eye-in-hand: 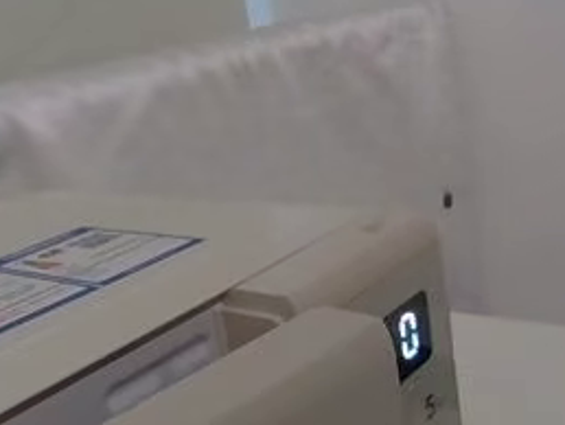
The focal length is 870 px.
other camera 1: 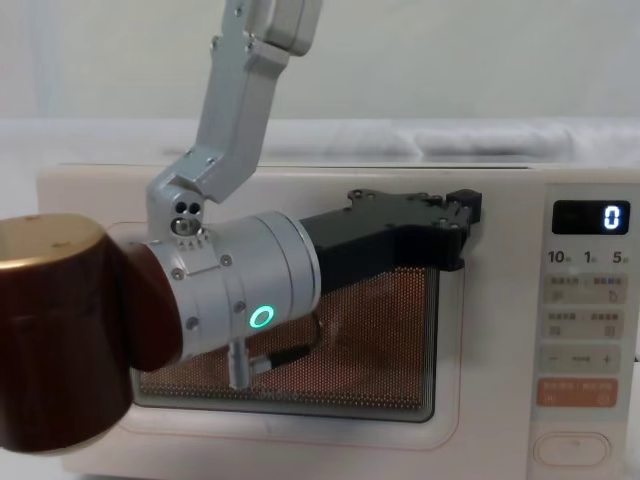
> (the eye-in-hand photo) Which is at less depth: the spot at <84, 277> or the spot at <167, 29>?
spot at <84, 277>
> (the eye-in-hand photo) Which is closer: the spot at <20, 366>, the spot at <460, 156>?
spot at <20, 366>
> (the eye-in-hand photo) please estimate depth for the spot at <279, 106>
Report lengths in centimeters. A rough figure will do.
71
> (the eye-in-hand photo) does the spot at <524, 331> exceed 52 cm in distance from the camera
yes
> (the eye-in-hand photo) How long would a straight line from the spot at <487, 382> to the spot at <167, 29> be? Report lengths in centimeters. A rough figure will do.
43
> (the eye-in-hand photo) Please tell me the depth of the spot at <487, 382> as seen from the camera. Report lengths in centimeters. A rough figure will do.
67
